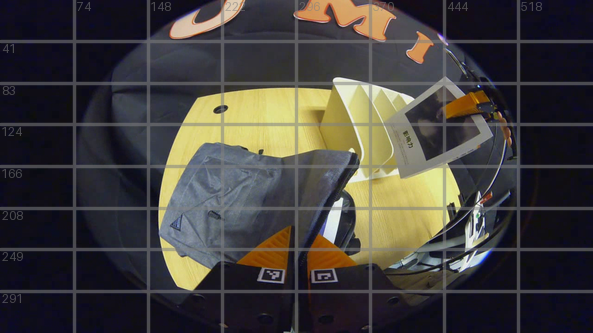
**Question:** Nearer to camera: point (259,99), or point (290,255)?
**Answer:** Point (290,255)

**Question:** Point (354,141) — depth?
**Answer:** 28.1 cm

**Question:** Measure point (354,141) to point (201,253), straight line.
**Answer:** 40.7 cm

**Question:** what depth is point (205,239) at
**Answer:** 22.0 cm

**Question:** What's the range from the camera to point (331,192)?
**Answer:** 11.2 cm

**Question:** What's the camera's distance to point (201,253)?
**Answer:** 20.3 cm

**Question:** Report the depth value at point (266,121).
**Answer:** 46.9 cm

